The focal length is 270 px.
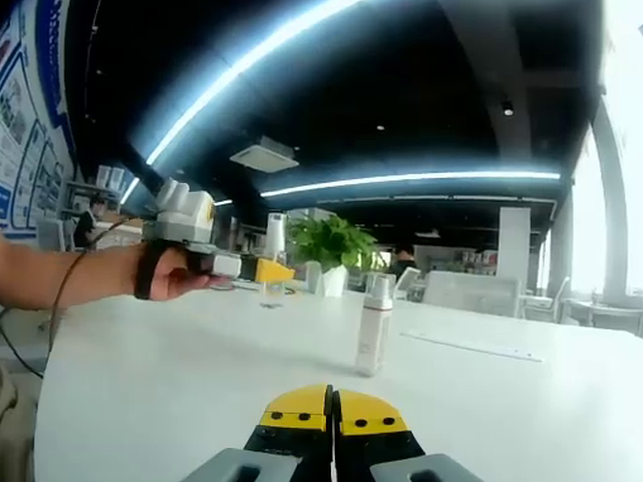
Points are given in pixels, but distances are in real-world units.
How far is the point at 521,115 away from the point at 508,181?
77.73 inches

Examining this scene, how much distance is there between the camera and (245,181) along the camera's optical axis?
529.1cm

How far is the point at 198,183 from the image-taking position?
5286 millimetres

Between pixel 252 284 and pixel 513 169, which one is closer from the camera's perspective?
pixel 252 284

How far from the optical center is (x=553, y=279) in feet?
11.481

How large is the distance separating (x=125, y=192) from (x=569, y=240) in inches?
333.71

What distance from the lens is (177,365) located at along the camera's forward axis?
229 mm

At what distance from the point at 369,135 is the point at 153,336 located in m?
3.566

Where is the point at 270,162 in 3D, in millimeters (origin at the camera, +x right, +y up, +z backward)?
(-864, 1341, -4367)

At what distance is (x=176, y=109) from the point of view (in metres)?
3.054

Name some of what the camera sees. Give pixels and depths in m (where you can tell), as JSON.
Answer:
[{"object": "small bottle", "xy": [372, 324], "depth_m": 0.284}, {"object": "clear pump bottle", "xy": [276, 240]}]

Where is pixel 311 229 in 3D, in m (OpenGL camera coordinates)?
(-0.038, 0.045, -1.005)

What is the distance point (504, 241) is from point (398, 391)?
5.735 m

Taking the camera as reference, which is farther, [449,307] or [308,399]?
[449,307]

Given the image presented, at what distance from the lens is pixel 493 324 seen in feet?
2.142

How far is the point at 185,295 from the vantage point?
612 millimetres

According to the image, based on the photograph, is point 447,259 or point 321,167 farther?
point 447,259

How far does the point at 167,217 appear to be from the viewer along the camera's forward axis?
28.0 cm
